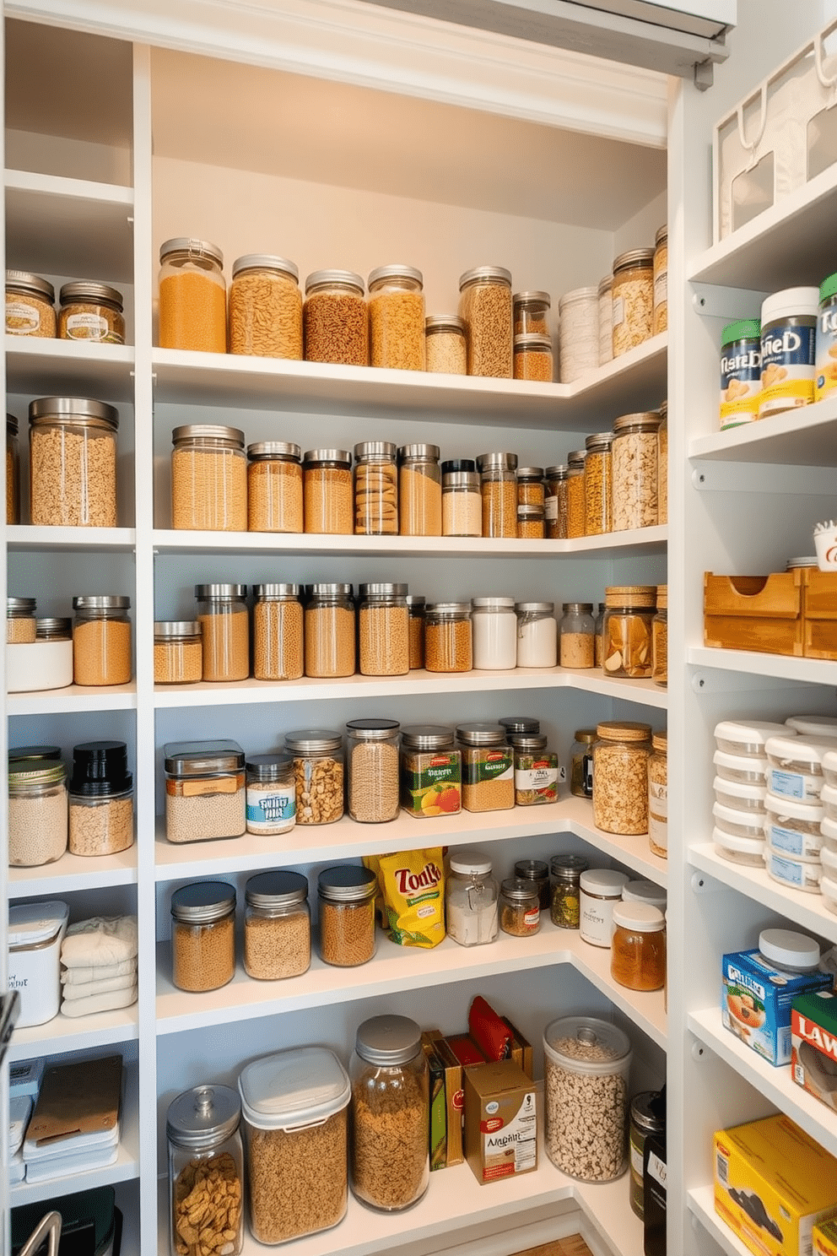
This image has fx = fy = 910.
[request] Does the glass jar with metal lid at pixel <389, 1114> fit in 6 cm of space side to side?
A) Yes
B) No
[reply] B
[request] the small glass jar at pixel <72, 462>, width
A) 20.4 cm
B) 10.4 cm
C) 40.1 cm
D) 5.3 cm
[reply] B
[request] Tell me how wide the plastic food storage container with lid at pixel <294, 1142> is.
A) 3.6 cm
B) 13.1 cm
C) 1.9 cm
D) 6.9 cm
[reply] B
[request] need distance the small glass jar at pixel <72, 462> to the plastic food storage container with lid at pixel <294, 1142>
A) 90.4 cm
B) 25.6 cm
C) 13.6 cm
D) 48.1 cm
[reply] A
[request] Next: overall length of the glass jar with metal lid at pixel <389, 1114>.
A) 26.3 cm
B) 17.0 cm
C) 11.0 cm
[reply] A
[request] How do the plastic food storage container with lid at pixel <294, 1142> and the small glass jar at pixel <72, 462> compare in size? Which is bigger?
A) the plastic food storage container with lid
B) the small glass jar
[reply] A
